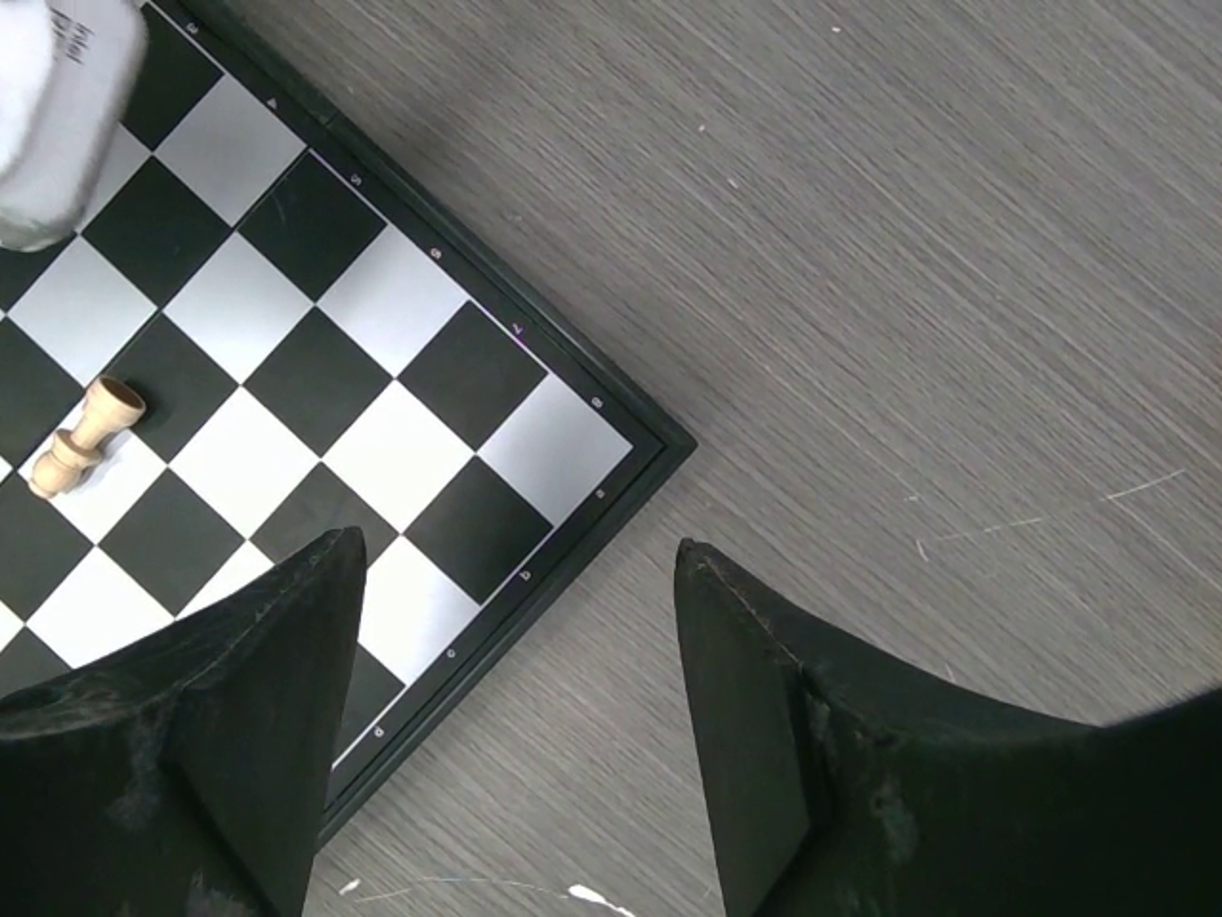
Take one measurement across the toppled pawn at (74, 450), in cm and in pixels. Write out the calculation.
Real size ≈ 4.5 cm
Edge pixels: (38, 496), (127, 385)
Size in the image = sqrt((127 - 38)^2 + (496 - 385)^2) = 142 px
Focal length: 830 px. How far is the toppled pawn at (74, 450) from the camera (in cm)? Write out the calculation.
Distance = focal length * real size / size in the image = 830 * 4.5 / 142 = 26.3 cm
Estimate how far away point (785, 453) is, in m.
0.288
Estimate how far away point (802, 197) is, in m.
0.286
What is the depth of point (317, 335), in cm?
26.8
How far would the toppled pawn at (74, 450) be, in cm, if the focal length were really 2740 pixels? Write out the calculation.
Distance = focal length * real size / size in the image = 2740 * 4.5 / 142 = 86.8 cm
